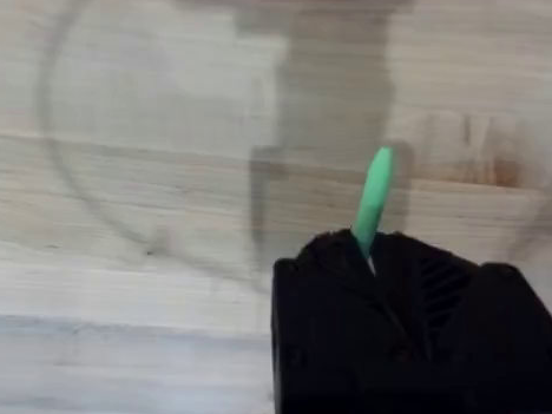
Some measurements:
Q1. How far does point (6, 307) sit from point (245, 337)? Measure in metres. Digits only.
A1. 0.182

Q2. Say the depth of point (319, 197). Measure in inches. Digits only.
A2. 11.7

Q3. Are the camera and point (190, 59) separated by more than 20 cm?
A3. Yes

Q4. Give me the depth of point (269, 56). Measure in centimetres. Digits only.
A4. 26.1

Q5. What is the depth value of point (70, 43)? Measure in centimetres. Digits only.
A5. 25.4

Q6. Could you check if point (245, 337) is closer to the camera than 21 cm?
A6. No

